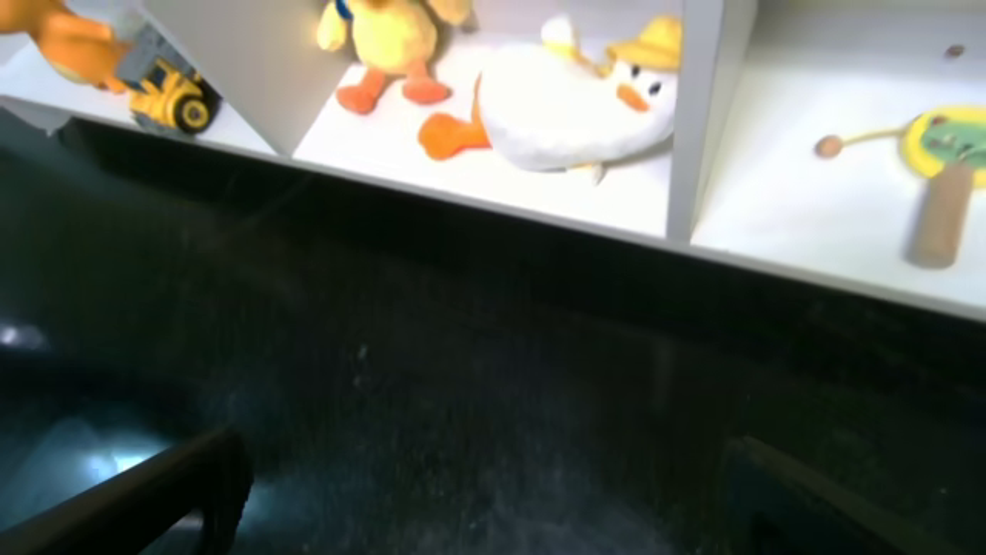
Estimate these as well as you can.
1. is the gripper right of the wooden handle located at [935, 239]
No.
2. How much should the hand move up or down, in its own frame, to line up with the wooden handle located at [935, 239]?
Go 2.5 centimeters down.
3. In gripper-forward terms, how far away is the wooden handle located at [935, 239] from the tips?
Around 15.9 centimeters to go.
